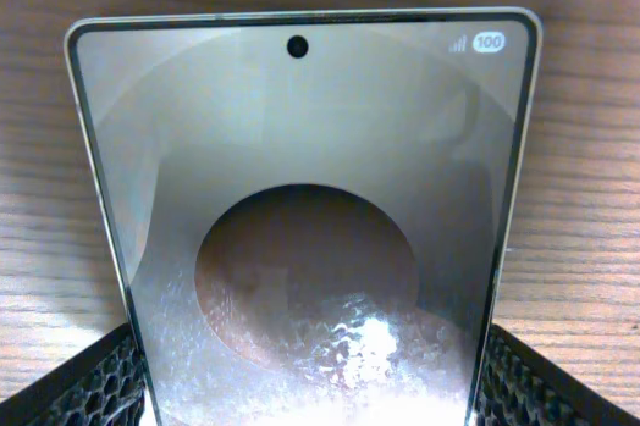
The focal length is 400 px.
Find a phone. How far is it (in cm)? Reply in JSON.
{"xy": [304, 136], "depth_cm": 7.2}
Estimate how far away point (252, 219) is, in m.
0.08
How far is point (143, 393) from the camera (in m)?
0.10
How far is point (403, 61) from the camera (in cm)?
6.8
